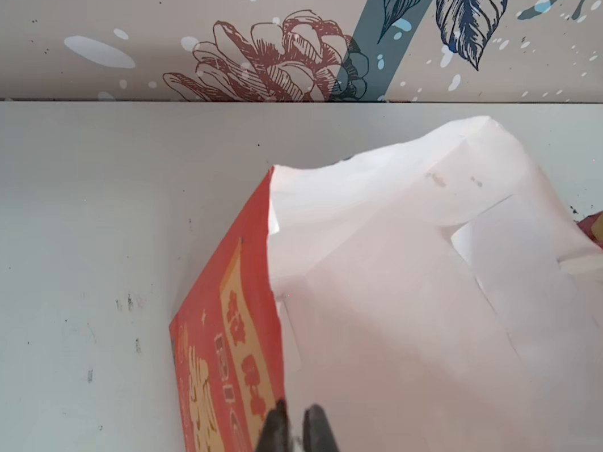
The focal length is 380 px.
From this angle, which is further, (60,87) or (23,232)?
(60,87)

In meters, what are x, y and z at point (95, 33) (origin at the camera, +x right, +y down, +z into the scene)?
(-0.204, -0.178, 0.364)

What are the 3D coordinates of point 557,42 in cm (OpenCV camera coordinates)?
(37.6, -25.3, 55.8)

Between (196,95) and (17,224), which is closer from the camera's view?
(17,224)

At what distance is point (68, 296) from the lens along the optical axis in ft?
1.092

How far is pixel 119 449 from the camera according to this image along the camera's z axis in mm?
304

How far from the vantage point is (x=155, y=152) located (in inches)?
16.14

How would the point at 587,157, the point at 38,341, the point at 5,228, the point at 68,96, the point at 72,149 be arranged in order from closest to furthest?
the point at 38,341 → the point at 5,228 → the point at 72,149 → the point at 68,96 → the point at 587,157

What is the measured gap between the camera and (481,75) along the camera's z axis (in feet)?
1.898

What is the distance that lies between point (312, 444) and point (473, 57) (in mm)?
586

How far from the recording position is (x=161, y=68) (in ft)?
1.374

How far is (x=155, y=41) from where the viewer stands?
0.388 metres

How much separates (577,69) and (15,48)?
0.779m

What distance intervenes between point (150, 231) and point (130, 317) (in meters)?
0.079

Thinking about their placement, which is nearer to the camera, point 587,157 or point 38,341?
point 38,341

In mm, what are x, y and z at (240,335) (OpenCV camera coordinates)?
(-24, 38, 147)

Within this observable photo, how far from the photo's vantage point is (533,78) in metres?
0.619

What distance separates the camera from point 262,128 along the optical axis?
18.29 inches

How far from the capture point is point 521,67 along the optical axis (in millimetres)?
585

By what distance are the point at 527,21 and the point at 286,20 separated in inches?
13.31

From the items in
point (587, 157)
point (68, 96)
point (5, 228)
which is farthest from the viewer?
point (587, 157)

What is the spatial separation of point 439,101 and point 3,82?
0.572m

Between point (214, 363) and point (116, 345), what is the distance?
19.2 cm
